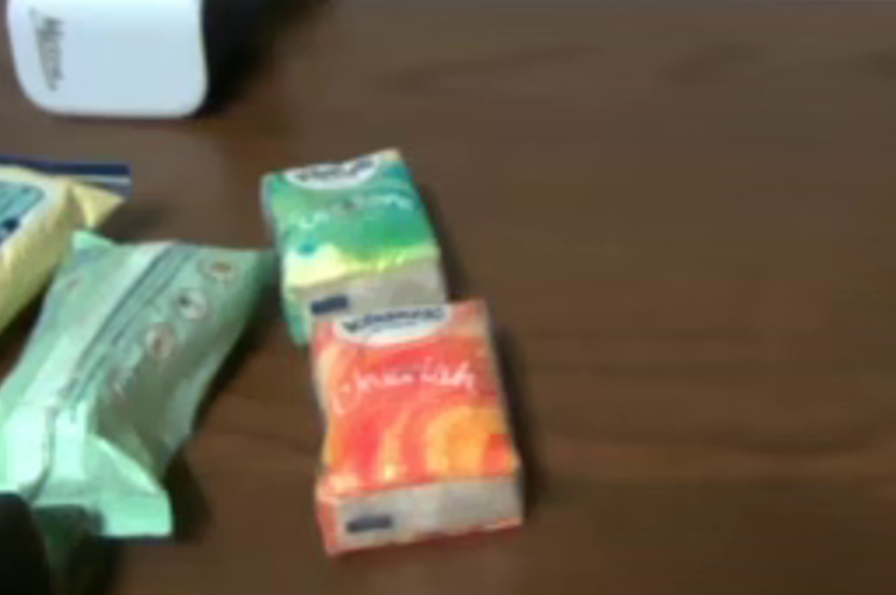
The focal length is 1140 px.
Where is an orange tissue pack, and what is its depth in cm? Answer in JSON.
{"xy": [418, 481], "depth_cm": 28.7}
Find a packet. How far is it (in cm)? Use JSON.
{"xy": [348, 218], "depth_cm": 38.2}
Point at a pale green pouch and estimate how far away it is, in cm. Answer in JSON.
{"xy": [75, 432], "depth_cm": 29.2}
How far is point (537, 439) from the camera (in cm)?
33.5
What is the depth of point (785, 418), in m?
0.340
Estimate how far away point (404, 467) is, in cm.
28.8
